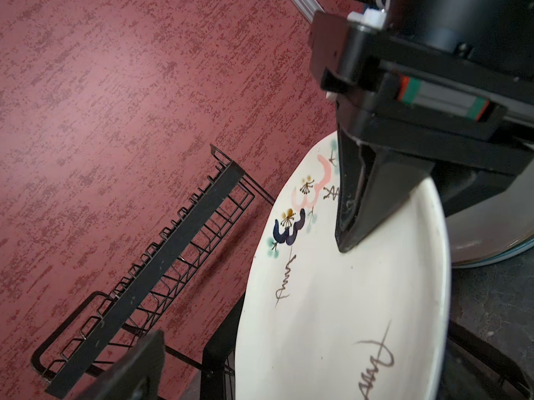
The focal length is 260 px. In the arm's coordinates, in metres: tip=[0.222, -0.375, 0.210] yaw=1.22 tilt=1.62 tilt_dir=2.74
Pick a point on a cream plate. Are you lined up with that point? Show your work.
Cream plate: at (342, 329)
Going straight down, the gripper lands at: (352, 394)
Offset right in the picture ≈ 0.003 m
Offset up in the picture ≈ 0.027 m
Picture right, in the arm's axes = (cos(yaw), sin(yaw)) = (cos(1.22), sin(1.22)) = (0.344, 0.939)
Picture up, in the arm's axes = (-sin(yaw), cos(yaw)) = (-0.939, 0.344)
Move = offset right × picture right + offset up × picture up = 0.003 × (0.344, 0.939) + 0.027 × (-0.939, 0.344) = (-0.024, 0.012) m
Target = tip + move = (0.222, -0.375) + (-0.024, 0.012) = (0.198, -0.363) m
Distance to move = √((-0.024)² + 0.012²) = 0.027 m
Lined up (within 0.02 m)? 0.027 ≥ 0.02, so no
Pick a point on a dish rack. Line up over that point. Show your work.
Dish rack: at (113, 318)
Going straight down, the gripper lands at: (352, 394)
Offset right in the picture ≈ -0.191 m
Offset up in the picture ≈ 0.115 m
Picture right, in the arm's axes = (cos(yaw), sin(yaw)) = (cos(1.22), sin(1.22)) = (0.344, 0.939)
Picture up, in the arm's axes = (-sin(yaw), cos(yaw)) = (-0.939, 0.344)
Move = offset right × picture right + offset up × picture up = -0.191 × (0.344, 0.939) + 0.115 × (-0.939, 0.344) = (-0.174, -0.140) m
Target = tip + move = (0.222, -0.375) + (-0.174, -0.140) = (0.048, -0.515) m
Distance to move = √((-0.174)² + (-0.140)²) = 0.223 m
Already lined up (within 0.02 m)? 0.223 ≥ 0.02, so no
